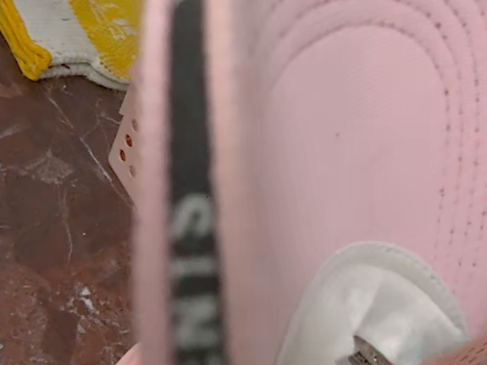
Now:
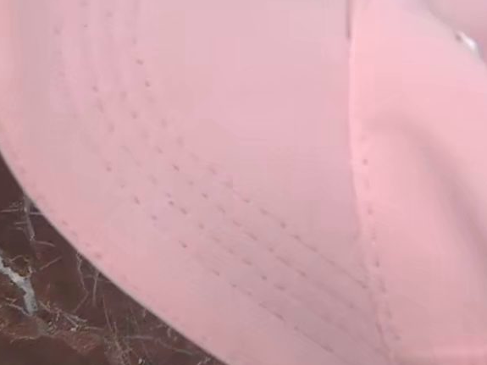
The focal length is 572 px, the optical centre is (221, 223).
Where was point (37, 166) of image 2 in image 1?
moved
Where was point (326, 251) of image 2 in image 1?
moved
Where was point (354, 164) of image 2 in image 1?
moved
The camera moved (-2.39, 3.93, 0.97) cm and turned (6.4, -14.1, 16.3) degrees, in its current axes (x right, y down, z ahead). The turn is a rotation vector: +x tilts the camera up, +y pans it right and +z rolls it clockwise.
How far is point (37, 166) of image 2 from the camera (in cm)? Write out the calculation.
Same point in image 1: it moved, so can't triangulate
Estimated depth ≈ 11.2 cm
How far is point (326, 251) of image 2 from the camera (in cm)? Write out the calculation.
Same point in image 1: it moved, so can't triangulate
Estimated depth ≈ 11.1 cm
